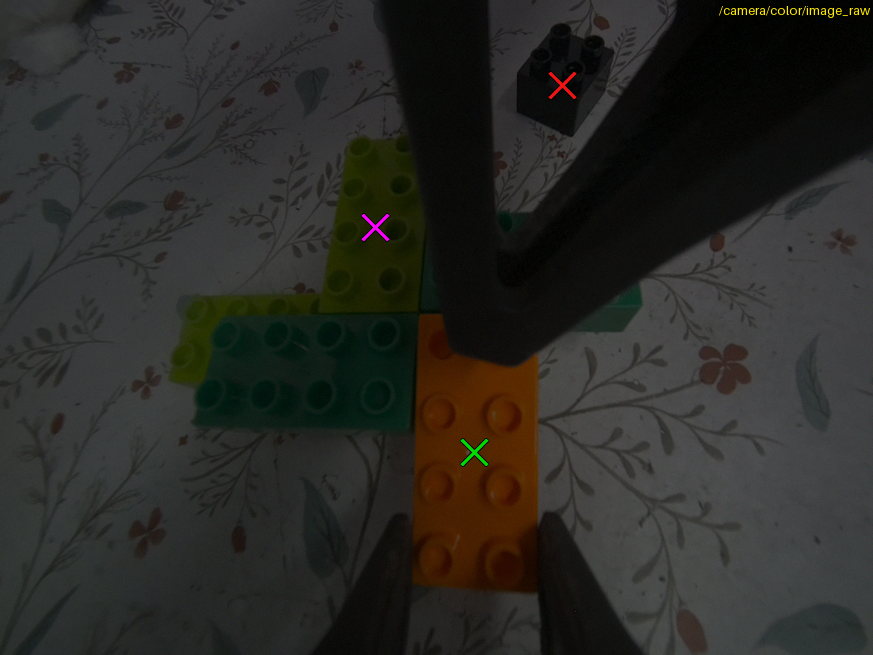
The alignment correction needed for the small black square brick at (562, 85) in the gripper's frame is 0.033 metres right and 0.102 metres up.
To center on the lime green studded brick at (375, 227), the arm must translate left.
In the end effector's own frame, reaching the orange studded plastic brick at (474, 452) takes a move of 0.002 metres left, 0.024 metres up and 0.001 metres forward.
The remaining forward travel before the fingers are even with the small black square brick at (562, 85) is 0.110 metres.
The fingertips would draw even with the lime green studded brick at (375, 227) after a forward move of 0.048 metres.
